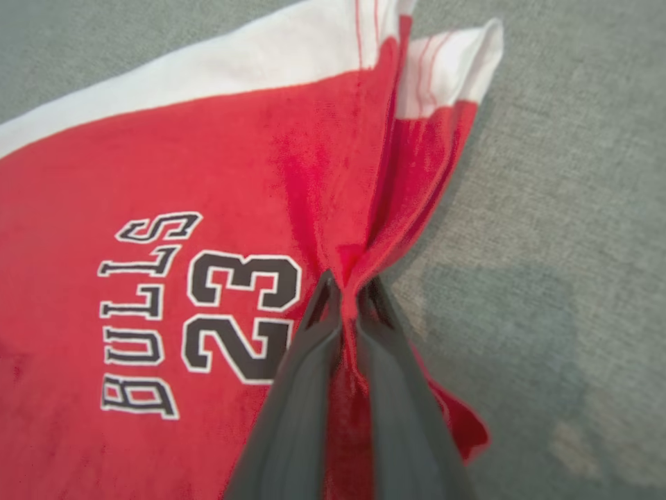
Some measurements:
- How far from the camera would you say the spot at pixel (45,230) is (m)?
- 0.14 m
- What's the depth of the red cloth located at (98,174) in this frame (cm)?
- 14 cm
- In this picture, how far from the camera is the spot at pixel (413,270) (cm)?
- 11 cm
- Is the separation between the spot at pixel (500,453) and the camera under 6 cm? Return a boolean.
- false
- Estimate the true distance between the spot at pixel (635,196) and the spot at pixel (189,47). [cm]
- 17 cm
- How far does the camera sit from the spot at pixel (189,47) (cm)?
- 15 cm
